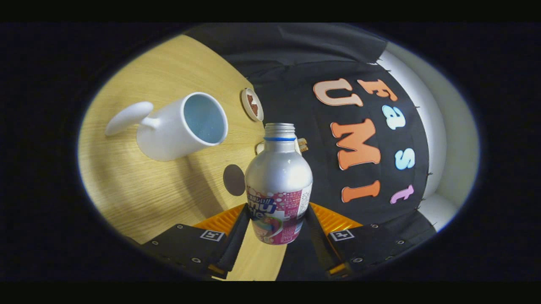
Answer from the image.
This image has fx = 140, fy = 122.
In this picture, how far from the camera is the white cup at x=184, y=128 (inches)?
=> 3.9
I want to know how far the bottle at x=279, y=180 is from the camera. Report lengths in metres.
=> 0.106
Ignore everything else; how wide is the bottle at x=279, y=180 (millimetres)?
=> 60
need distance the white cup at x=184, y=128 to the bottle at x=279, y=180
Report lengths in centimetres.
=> 9.7
